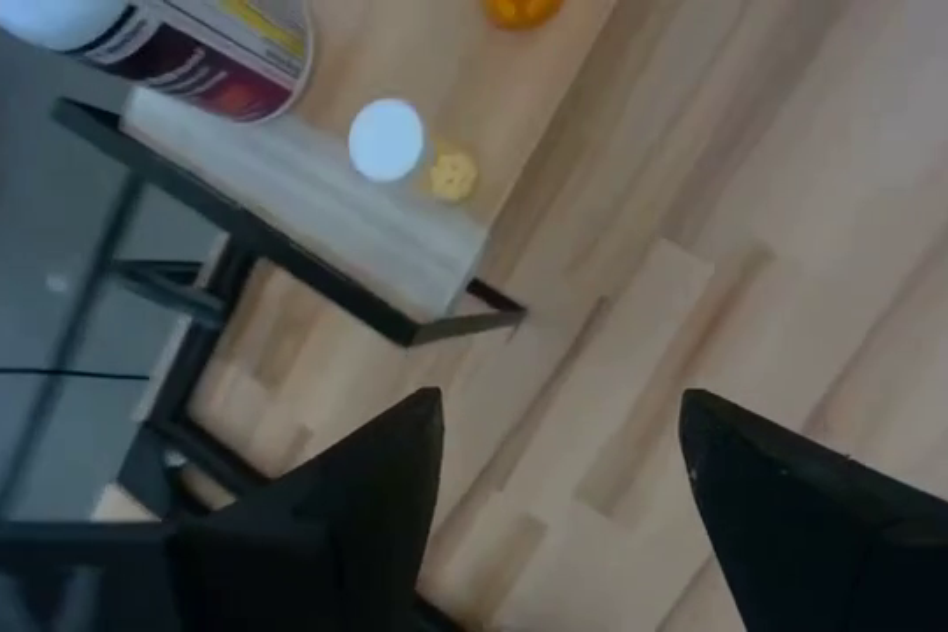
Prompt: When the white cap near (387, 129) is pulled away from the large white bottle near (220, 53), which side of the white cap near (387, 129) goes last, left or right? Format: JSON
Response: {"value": "left"}

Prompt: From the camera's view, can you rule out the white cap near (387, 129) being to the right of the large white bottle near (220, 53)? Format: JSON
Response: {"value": "no"}

